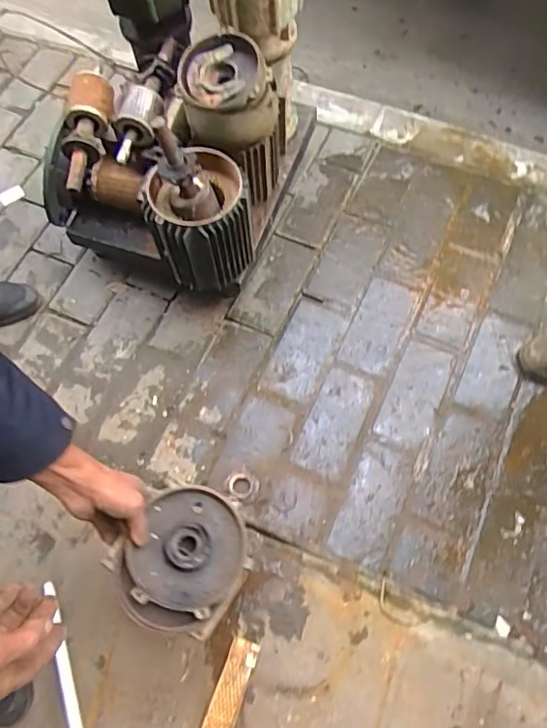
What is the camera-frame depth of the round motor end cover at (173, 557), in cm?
70.9
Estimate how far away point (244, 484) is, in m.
1.032
